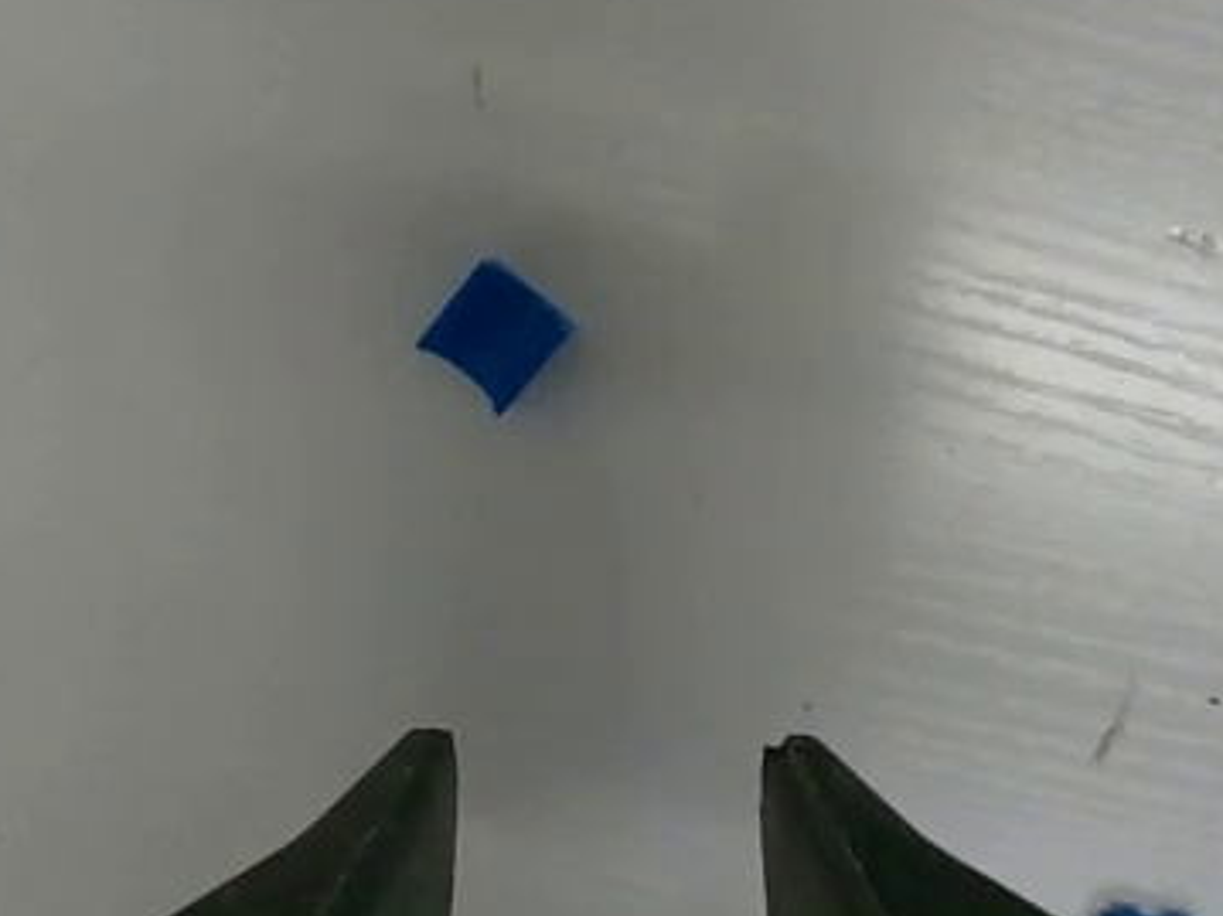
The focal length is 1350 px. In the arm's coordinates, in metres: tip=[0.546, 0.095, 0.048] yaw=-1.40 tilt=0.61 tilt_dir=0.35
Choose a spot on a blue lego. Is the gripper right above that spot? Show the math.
Blue lego: pixel (495, 328)
Spot straight below the gripper: (656, 609)
Error right in the picture ≈ -0.023 m
Error up in the picture ≈ 0.044 m
Picture right, in the arm's axes = (cos(yaw), sin(yaw)) = (cos(-1.40), sin(-1.40)) = (0.170, -0.985)
Picture up, in the arm's axes = (-sin(yaw), cos(yaw)) = (0.985, 0.170)
Move = error right · picture right + error up · picture up = -0.023 · (0.170, -0.985) + 0.044 · (0.985, 0.170) = (0.039, 0.030) m
New position = tip + move = (0.546, 0.095) + (0.039, 0.030) = (0.585, 0.125) m
Length of the move = √(0.039² + 0.030²) = 0.049 m
Lined up (within 0.02 m)? 0.049 ≥ 0.02, so no
